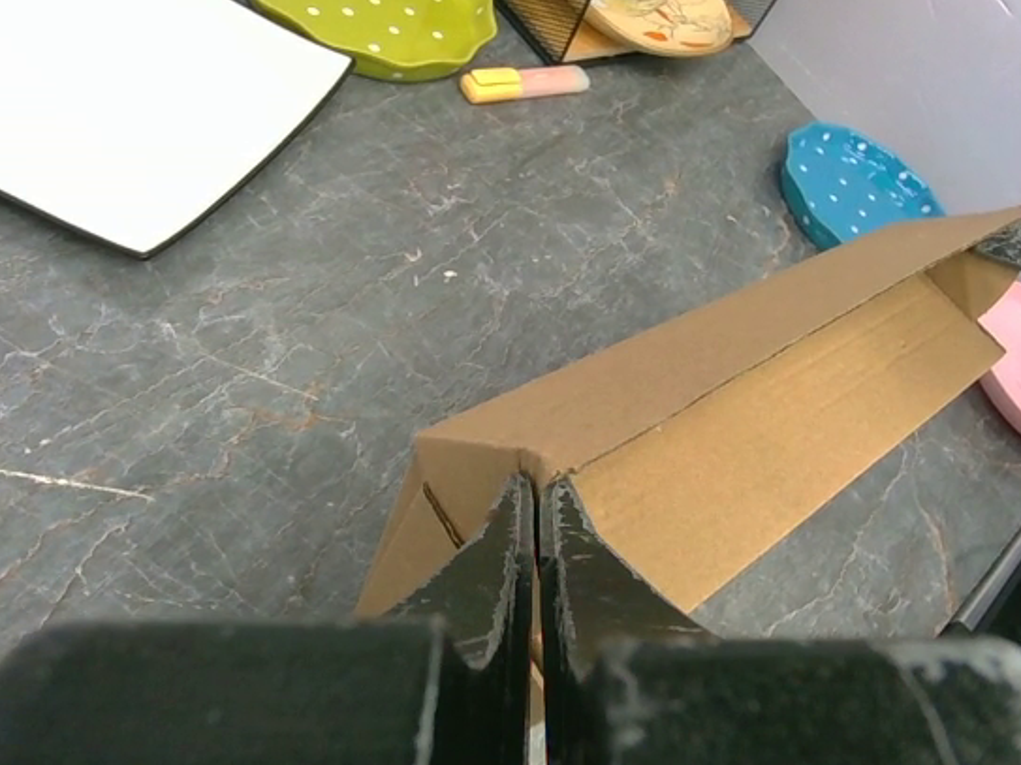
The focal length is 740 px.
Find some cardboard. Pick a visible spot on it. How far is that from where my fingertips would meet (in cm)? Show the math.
Where the fingertips would meet: at (539, 493), depth ≈ 14.9 cm
Cardboard: at (715, 427), depth ≈ 22.4 cm
Forward = object depth - fingertip depth = 22.4 - 14.9 = 7.5 cm
Right of the fingertips ≈ 5.2 cm
Down from the fingertips ≈ -1.1 cm
Total distance = sqrt(forward^2 + right^2 + down^2) = sqrt(7.5^2 + 5.2^2 + (-1.1)^2) = 9.2 cm
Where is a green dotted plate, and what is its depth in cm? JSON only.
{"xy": [407, 12], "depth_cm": 54.8}
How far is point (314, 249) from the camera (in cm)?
41.8
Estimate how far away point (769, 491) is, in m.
0.219
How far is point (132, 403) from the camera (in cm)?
33.5
